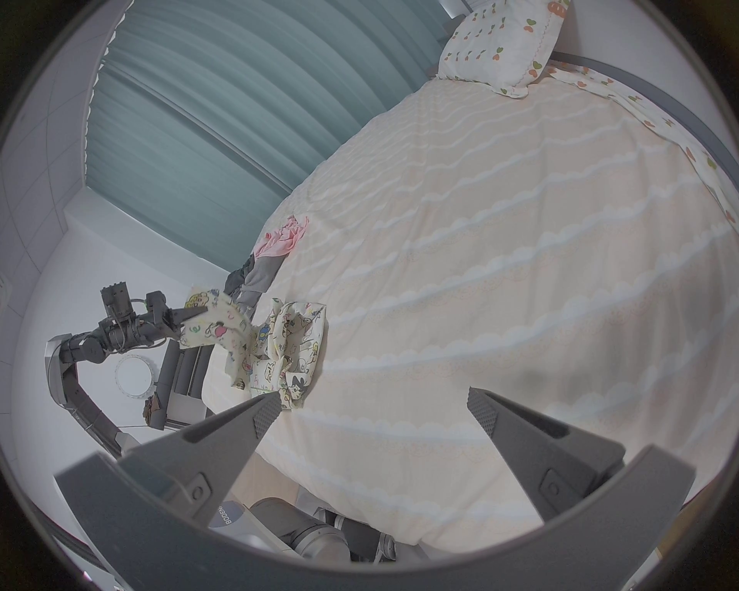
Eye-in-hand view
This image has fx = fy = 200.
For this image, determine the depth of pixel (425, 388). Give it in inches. 7.3
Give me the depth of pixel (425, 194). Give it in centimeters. 30.2
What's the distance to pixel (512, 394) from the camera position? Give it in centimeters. 13.1
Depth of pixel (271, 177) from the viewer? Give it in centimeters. 137.7
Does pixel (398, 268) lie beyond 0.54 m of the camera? no
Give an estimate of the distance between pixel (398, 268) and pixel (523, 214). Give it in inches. 6.8
